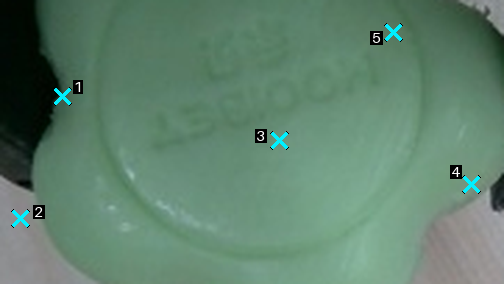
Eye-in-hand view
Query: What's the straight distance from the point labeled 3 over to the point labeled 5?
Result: Looks like 18 mm.
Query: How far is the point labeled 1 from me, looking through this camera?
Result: Around 83 mm.
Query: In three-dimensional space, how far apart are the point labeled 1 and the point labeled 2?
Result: It comes to 100 mm.
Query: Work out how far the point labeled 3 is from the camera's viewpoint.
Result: It's 69 mm away.
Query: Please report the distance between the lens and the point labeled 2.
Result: Estimated at 172 mm.
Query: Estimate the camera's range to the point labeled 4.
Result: Roughly 72 mm.
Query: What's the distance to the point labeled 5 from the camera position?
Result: That's 70 mm.
